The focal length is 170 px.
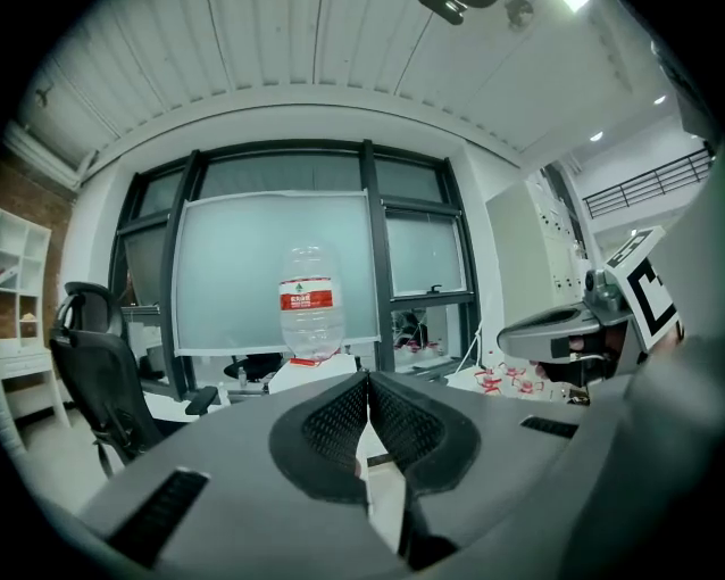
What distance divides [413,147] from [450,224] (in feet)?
2.86

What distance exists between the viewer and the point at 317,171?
1333 mm

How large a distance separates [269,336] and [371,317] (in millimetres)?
736

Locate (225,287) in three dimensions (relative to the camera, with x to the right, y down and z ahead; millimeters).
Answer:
(-979, -20, 1043)

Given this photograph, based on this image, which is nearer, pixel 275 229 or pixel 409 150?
pixel 275 229

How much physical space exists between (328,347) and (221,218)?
4.351ft

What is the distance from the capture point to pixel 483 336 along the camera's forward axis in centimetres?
132.6

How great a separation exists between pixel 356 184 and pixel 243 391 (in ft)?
6.41

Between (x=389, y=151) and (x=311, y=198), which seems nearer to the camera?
(x=311, y=198)

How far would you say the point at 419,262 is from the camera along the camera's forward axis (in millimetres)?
1375

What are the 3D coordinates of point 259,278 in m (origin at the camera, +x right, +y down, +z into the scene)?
(-0.723, -0.084, 1.105)

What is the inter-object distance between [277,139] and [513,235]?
2.11 metres

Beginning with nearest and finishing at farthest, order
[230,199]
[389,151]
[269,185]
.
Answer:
[230,199]
[269,185]
[389,151]

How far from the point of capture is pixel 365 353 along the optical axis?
1.34m

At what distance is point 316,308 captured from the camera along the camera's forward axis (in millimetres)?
540

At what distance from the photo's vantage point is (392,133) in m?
1.22

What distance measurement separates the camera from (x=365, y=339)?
4.048 feet

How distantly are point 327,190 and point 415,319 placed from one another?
1.46m

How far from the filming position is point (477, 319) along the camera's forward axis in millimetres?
1374

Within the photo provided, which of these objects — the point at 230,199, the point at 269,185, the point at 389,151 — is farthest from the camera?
the point at 389,151

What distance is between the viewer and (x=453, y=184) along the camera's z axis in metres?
1.46

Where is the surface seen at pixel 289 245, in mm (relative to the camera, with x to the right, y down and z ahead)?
(-529, -325, 1166)
